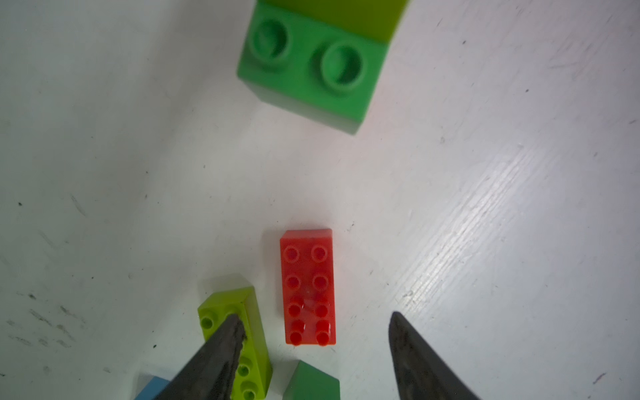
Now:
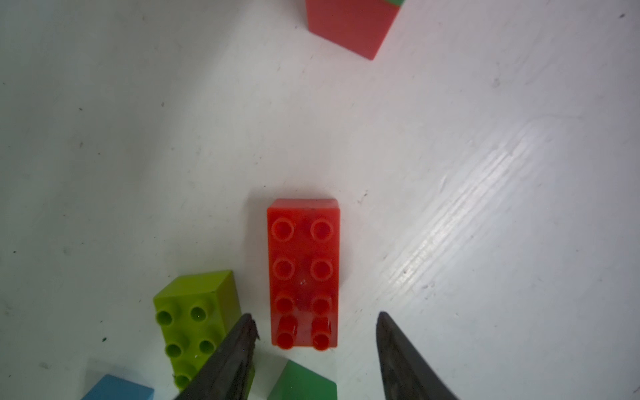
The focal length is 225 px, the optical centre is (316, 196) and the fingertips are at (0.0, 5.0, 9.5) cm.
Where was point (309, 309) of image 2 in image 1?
[313, 313]
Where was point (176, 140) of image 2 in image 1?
[212, 190]
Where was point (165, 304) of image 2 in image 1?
[207, 313]
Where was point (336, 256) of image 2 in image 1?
[331, 272]
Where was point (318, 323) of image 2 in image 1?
[320, 324]
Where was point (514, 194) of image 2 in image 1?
[467, 220]
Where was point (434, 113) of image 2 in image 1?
[399, 163]
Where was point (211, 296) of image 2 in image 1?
[240, 305]
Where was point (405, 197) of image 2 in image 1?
[383, 225]
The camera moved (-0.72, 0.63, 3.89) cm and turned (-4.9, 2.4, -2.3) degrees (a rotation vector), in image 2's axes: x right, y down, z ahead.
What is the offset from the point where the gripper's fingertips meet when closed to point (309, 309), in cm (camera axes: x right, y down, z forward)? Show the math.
Same point in image 1: (313, 313)
Lens distortion: small, but non-square pixels can throw off triangulation
Estimated depth ~ 10.3 cm
Right of the camera ~ -0.3 cm
Down from the camera ~ 4.9 cm
From the fingertips = (right, down, depth) - fingertips = (-0.3, 4.9, 10.3) - (0.0, 5.0, 9.5) = (-0.3, -0.1, 0.8) cm
Between the fingers? maybe
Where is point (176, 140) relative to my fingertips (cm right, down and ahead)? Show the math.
Same point in image 1: (212, 190)
Lens distortion: small, but non-square pixels can throw off triangulation
Estimated depth ~ 11.1 cm
Right of the camera ~ -6.9 cm
Down from the camera ~ -2.6 cm
From the fingertips = (right, down, depth) - fingertips = (-6.9, -2.6, 11.1) - (0.0, 5.0, 9.5) = (-6.9, -7.6, 1.6) cm
Between the fingers? no
